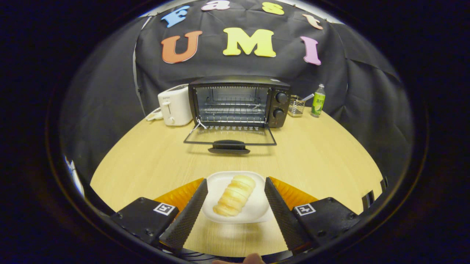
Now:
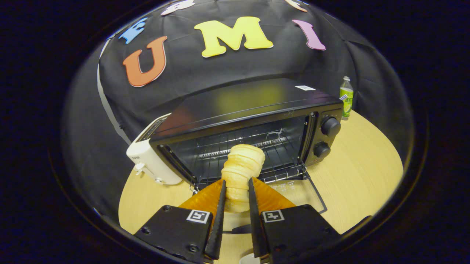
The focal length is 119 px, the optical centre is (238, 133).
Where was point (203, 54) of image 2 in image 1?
[224, 52]
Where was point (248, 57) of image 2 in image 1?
[254, 60]
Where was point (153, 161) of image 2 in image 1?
[179, 102]
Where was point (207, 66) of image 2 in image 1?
[224, 61]
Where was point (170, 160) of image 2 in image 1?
[193, 100]
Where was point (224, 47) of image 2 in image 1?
[239, 50]
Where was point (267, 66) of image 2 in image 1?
[266, 69]
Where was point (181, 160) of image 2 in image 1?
[198, 102]
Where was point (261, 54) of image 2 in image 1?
[264, 60]
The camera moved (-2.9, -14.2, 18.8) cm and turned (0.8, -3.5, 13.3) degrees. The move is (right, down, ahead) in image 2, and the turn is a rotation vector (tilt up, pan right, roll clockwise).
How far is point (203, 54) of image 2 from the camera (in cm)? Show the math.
Match in image 1: (224, 52)
Lens distortion: too large to triangulate
Depth by eye ≈ 40.1 cm
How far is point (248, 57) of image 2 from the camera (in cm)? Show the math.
Match in image 1: (254, 60)
Lens distortion: too large to triangulate
Depth by eye ≈ 43.0 cm
